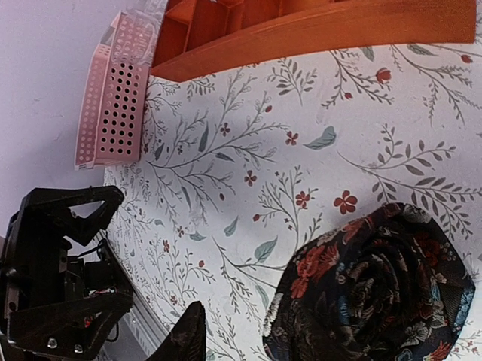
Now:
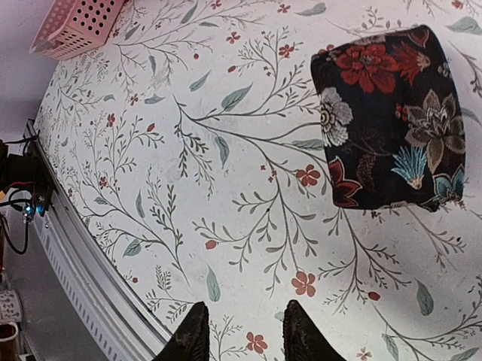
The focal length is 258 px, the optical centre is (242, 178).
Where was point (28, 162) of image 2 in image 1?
[105, 268]
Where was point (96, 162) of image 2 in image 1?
[164, 281]
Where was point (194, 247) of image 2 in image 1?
out of view
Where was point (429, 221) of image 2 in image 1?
out of view
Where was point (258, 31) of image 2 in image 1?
[272, 171]
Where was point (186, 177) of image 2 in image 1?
[239, 313]
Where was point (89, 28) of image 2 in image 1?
[120, 151]
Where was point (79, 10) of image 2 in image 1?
[103, 140]
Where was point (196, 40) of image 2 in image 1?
[217, 176]
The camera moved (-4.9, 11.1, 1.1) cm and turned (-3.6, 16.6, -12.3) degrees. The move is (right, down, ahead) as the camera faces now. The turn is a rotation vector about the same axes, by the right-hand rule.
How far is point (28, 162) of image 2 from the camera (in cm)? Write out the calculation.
Same point in image 1: (105, 268)
Lens distortion: too large to triangulate
Estimated depth ≈ 35.7 cm
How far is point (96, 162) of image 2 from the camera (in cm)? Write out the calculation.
Same point in image 1: (164, 281)
Lens distortion: too large to triangulate
Estimated depth ≈ 28.7 cm
